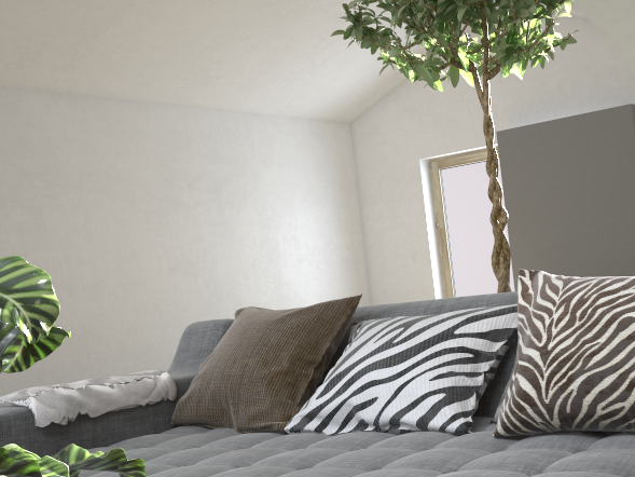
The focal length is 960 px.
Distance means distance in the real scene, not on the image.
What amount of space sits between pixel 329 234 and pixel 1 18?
4849mm

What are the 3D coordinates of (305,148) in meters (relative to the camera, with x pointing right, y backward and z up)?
(-0.13, -11.48, 1.06)

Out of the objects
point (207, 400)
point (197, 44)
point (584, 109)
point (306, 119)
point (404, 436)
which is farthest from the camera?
point (306, 119)

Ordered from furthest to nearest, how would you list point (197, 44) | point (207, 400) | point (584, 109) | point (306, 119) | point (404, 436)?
point (306, 119), point (584, 109), point (197, 44), point (207, 400), point (404, 436)

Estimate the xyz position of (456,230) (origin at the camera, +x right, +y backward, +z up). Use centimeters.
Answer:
(167, -1143, 10)

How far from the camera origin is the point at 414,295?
1162cm

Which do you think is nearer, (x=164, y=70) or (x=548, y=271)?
(x=164, y=70)

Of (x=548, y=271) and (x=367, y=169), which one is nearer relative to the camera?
(x=548, y=271)

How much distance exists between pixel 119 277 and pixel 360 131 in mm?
4023

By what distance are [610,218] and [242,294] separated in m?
3.98

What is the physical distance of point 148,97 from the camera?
9747 mm

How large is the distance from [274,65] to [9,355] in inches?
364

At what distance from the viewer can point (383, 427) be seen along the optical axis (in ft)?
7.12

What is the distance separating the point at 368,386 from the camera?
2.20 metres

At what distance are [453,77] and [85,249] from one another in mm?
6583

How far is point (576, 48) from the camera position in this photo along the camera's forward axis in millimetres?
10087

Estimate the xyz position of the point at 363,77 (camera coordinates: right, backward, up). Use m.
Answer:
(0.54, -11.09, 1.86)

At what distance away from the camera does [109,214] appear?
367 inches

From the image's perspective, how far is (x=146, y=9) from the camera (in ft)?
27.4

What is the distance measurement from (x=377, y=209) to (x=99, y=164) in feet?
12.5

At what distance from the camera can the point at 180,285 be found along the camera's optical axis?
9843mm

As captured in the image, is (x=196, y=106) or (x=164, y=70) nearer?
(x=164, y=70)

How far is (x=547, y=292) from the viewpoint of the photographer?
192 cm
